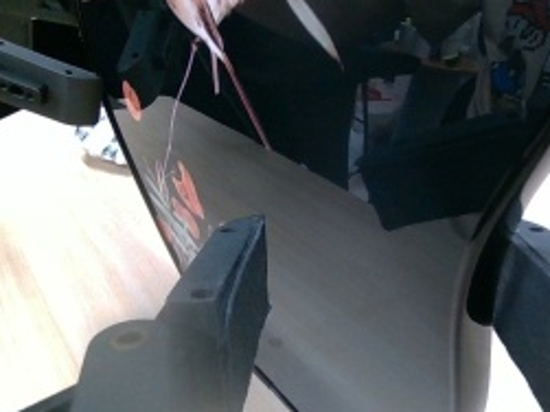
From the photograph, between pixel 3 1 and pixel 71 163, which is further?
pixel 71 163

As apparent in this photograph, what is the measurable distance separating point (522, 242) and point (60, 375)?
0.239m

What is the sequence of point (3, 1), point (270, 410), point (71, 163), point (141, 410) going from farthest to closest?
point (71, 163)
point (3, 1)
point (270, 410)
point (141, 410)

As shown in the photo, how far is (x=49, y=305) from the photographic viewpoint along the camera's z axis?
289 millimetres

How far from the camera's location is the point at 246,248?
90mm

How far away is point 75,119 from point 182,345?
15.8cm

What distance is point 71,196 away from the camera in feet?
1.216

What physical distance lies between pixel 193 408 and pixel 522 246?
2.40 inches

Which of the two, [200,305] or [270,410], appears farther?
[270,410]

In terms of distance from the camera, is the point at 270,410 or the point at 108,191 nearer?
the point at 270,410

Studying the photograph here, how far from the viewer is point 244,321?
8.1 centimetres

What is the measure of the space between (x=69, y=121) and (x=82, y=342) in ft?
0.398

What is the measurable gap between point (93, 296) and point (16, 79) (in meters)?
0.132

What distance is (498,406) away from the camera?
178 millimetres

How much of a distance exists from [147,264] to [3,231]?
0.431ft

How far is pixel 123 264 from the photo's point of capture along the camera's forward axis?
300 mm

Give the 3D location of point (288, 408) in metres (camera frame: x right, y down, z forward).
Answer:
(0.006, 0.086, 0.199)

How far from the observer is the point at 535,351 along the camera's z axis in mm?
76

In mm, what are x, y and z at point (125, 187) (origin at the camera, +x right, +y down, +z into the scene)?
(-106, -13, 362)

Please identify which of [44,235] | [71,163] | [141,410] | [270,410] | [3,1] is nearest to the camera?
[141,410]

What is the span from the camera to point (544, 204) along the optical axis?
246 millimetres

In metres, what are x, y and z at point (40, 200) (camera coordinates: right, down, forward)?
(-0.171, -0.003, 0.376)

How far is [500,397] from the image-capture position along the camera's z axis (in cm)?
18.0
